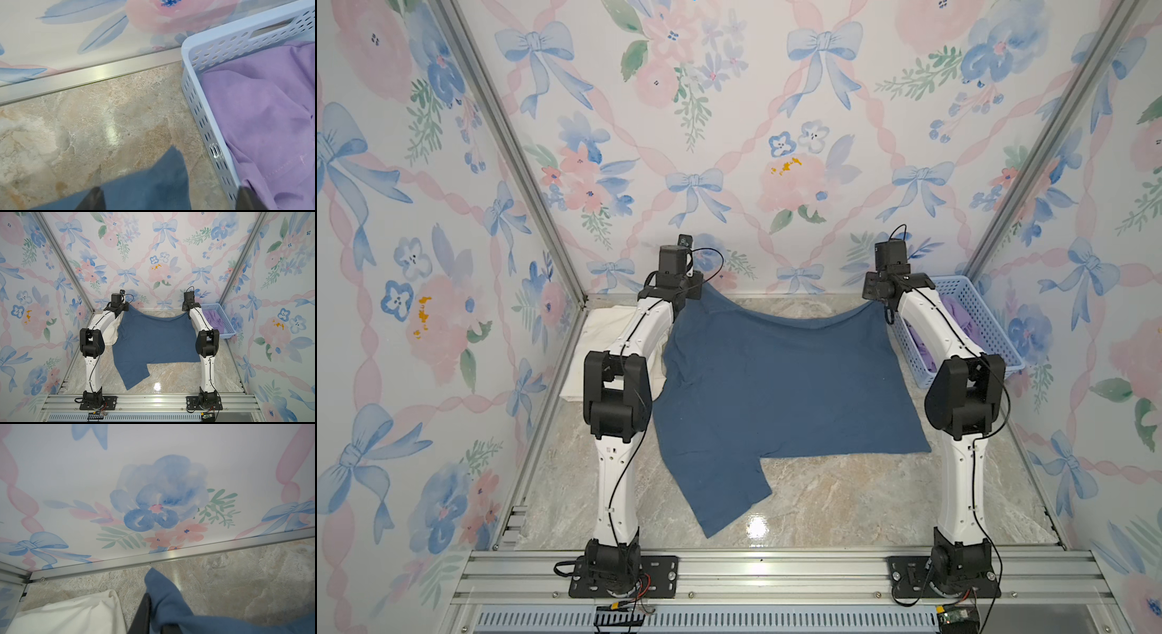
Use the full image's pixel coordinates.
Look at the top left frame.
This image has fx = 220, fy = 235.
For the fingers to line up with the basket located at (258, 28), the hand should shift 9.3cm right.
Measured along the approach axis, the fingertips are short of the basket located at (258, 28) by 18.6cm.
